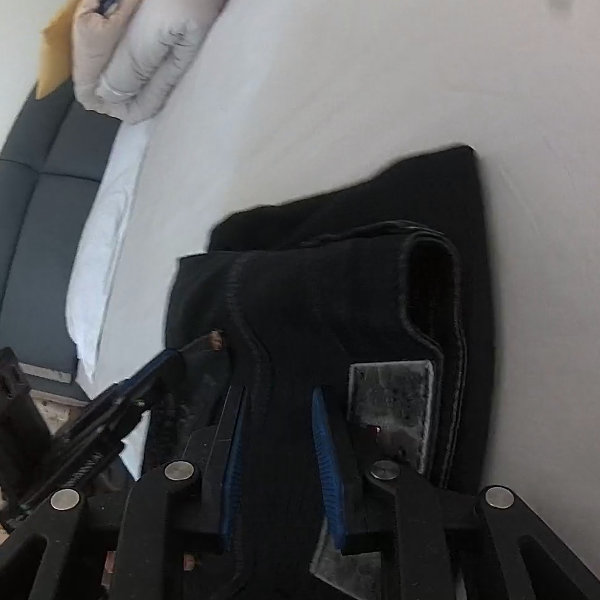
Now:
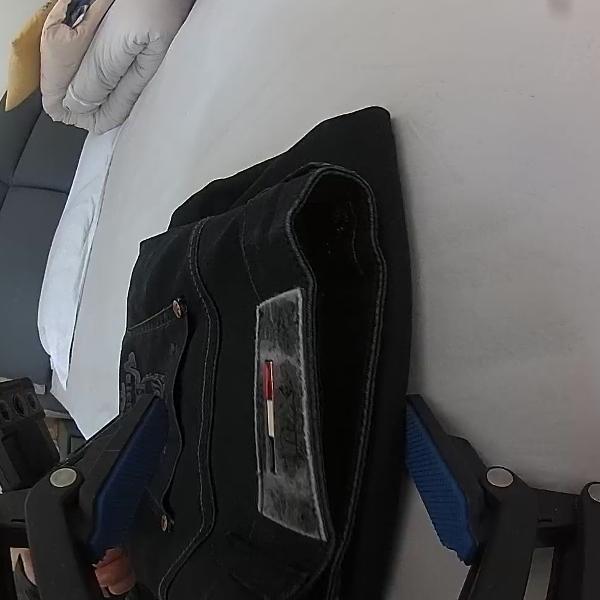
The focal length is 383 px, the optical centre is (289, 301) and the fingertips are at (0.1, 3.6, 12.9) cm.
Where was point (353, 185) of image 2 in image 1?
[441, 251]
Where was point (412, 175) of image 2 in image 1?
[499, 235]
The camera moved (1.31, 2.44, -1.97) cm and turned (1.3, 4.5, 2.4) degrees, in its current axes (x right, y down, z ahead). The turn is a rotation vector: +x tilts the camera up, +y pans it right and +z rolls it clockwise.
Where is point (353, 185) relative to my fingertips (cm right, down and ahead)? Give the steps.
Match in image 1: (441, 251)
Lens distortion: small
Without the rotation = (441, 251) rotated by (-1.3, -4.5, -2.4) degrees = (405, 256)
Shift in y = 256 - 185 = 71 px
Pixels from centre = 256 - 301 = -45 px
Depth = (focal length * move down - pixels from centre * move ahead) / shift = (383 * 2.44 - (-45) * (-1.97)) / 71 = (934.52 - 88.65) / 71 = 845.87 / 71 = 11.9 cm
Right of the camera: about 2.1 cm
Down from the camera: about -3.8 cm
From the fingertips = (right, down, depth) - fingertips = (2.1, -3.8, 11.9) - (0.1, 3.6, 12.9) = (2.0, -7.4, -1.0) cm
Between the fingers? no
